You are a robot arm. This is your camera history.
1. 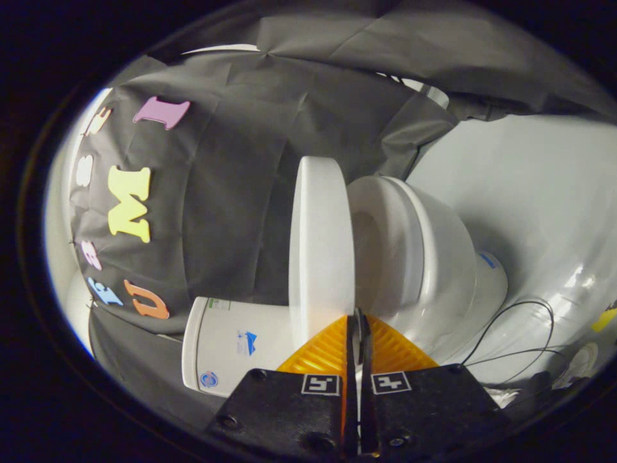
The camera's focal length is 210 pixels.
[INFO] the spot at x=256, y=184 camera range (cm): 88.5
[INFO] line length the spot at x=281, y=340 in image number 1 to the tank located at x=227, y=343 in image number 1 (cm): 15.3
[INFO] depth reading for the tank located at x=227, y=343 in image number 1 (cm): 43.4
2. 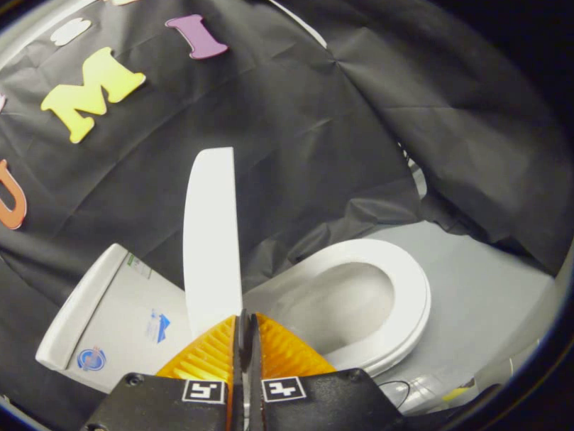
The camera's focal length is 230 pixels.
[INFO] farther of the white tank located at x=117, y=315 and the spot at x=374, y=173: spot at x=374, y=173
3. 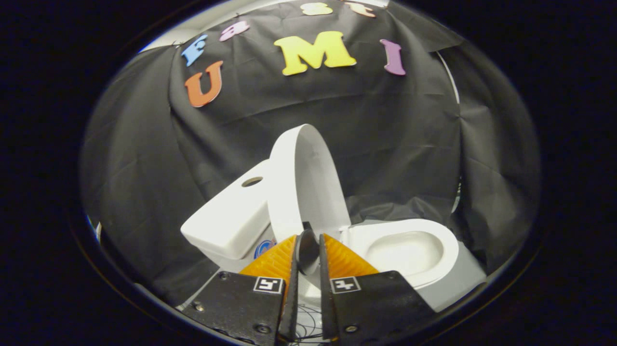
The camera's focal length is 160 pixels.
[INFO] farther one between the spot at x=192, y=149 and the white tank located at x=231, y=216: spot at x=192, y=149
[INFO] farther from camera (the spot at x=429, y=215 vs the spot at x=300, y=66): spot at x=429, y=215
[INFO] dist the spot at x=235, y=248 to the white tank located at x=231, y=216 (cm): 5.6
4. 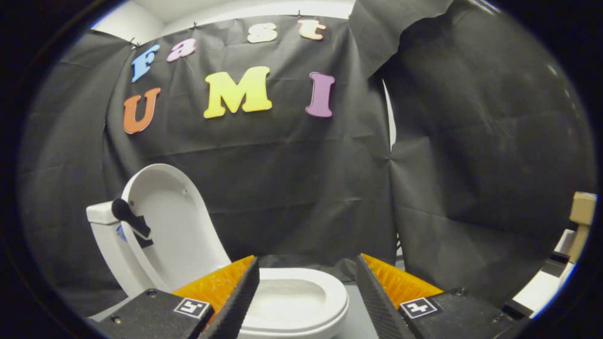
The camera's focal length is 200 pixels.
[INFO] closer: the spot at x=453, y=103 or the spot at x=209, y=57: spot at x=453, y=103
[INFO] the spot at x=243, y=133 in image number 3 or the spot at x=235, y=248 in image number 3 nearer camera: spot at x=235, y=248 in image number 3
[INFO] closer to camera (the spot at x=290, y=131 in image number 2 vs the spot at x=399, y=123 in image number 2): spot at x=399, y=123 in image number 2
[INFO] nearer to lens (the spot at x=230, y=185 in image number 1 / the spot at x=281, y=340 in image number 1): spot at x=281, y=340 in image number 1
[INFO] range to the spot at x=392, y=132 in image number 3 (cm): 81.6
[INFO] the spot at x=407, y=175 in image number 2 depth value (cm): 98.1
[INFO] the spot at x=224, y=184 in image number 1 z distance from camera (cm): 85.8
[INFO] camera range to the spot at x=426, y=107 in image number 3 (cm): 66.4
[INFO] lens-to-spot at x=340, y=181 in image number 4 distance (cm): 109.7
